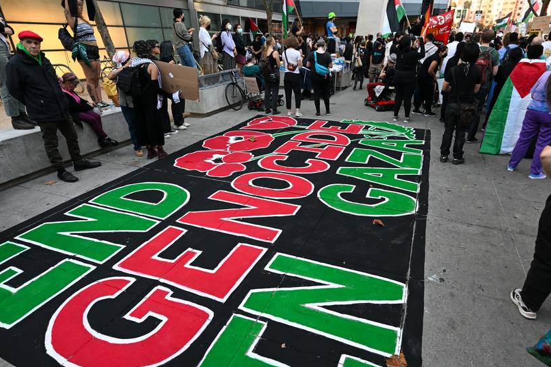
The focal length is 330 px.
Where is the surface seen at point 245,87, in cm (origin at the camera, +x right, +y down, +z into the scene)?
(-88, -297, 1030)

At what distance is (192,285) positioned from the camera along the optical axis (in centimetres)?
319

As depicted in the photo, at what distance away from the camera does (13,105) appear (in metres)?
5.93

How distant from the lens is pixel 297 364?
7.77 feet

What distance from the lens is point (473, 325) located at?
2.59m

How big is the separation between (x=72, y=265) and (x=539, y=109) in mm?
6872

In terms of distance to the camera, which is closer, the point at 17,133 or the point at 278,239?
the point at 278,239

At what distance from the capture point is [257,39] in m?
11.8

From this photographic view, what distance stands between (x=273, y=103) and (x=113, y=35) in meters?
9.28

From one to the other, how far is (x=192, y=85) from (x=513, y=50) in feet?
21.3

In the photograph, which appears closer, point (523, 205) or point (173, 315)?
point (173, 315)

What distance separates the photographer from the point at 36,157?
18.6ft

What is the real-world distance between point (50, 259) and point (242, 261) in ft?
6.74

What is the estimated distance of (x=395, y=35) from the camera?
11526mm

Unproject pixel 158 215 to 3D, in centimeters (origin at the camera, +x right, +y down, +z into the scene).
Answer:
(-151, 43, 448)

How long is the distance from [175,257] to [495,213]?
4154 mm

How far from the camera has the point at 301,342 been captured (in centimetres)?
253

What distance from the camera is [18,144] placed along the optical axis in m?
5.40

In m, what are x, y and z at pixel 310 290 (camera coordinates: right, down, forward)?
(0.34, 1.01, 3.04)

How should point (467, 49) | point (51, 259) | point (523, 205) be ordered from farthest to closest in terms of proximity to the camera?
point (467, 49), point (523, 205), point (51, 259)

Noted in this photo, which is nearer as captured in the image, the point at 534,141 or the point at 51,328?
the point at 51,328

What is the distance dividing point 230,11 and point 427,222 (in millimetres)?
21118

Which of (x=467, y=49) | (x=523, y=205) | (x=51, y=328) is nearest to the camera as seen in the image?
(x=51, y=328)
